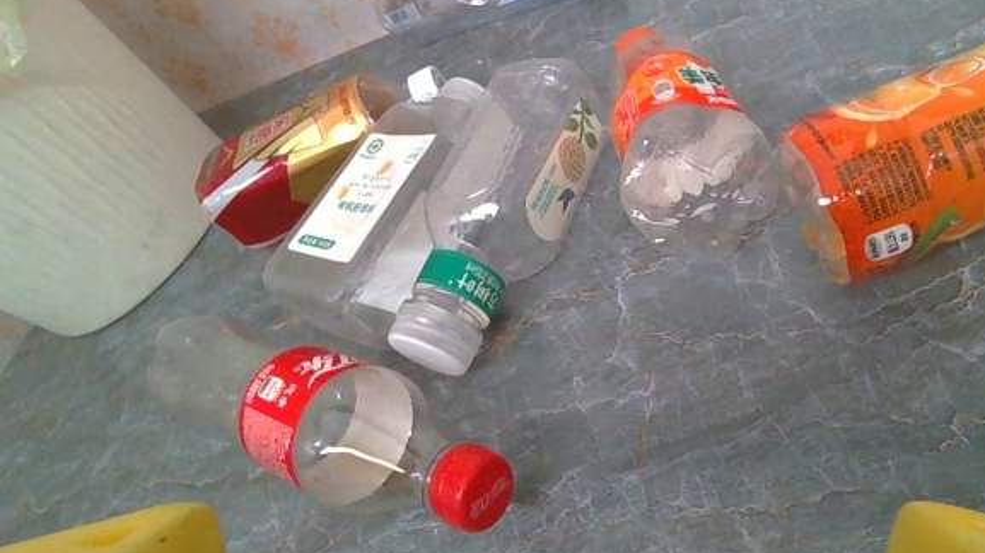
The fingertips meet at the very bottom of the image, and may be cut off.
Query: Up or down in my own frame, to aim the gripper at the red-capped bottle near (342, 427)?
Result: down
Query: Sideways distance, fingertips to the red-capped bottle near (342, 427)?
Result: left: 8 centimeters
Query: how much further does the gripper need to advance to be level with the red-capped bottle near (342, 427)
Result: 15 centimeters
